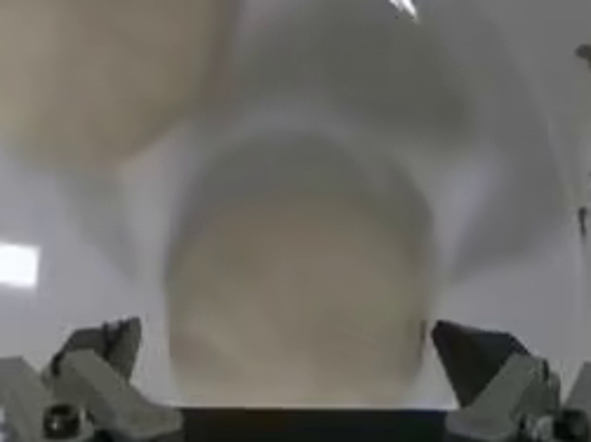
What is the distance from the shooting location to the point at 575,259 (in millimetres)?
254

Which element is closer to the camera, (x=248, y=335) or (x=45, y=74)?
(x=45, y=74)

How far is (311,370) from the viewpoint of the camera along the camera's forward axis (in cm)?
26.3

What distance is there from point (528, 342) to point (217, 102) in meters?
0.12

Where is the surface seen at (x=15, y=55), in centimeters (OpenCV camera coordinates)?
(-8.5, -5.0, 22.8)

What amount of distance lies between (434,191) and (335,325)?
0.06m

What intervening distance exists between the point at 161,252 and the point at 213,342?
0.125 ft

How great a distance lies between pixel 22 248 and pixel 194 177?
57 millimetres

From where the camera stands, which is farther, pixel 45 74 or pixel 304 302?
pixel 304 302

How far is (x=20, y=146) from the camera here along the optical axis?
233 mm

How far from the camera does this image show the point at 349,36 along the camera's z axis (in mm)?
240

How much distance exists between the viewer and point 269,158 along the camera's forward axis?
244 millimetres

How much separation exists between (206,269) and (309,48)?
76 millimetres

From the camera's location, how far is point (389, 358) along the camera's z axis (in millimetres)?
266

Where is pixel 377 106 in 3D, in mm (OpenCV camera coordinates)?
(25, -36, 245)

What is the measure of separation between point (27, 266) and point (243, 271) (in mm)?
68

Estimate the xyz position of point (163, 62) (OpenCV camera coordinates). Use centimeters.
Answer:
(-4.1, -4.9, 23.5)

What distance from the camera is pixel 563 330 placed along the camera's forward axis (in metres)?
0.26

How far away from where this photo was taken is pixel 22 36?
0.23 meters

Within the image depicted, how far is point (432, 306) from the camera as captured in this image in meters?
0.26
